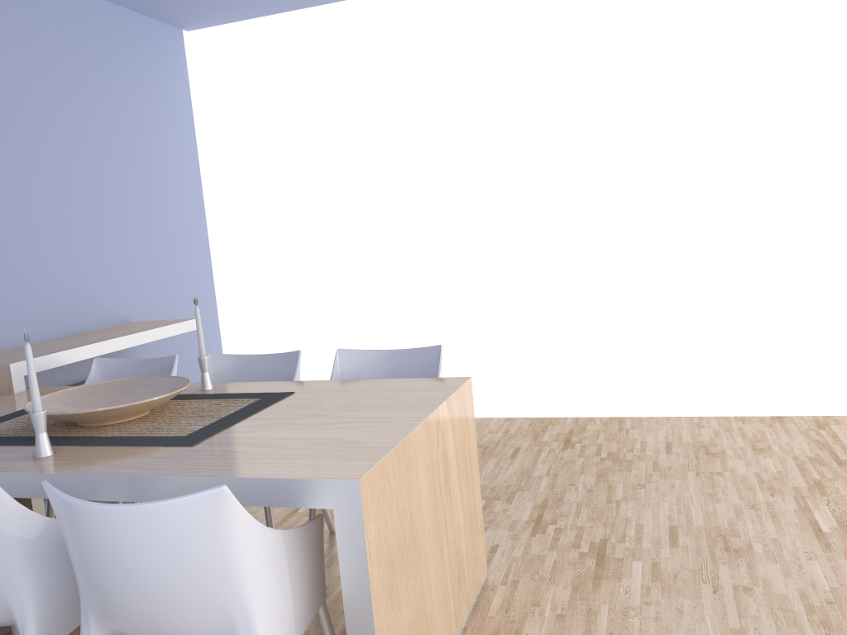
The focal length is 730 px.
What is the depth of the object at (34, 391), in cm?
196.1
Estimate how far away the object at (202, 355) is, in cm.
267.8
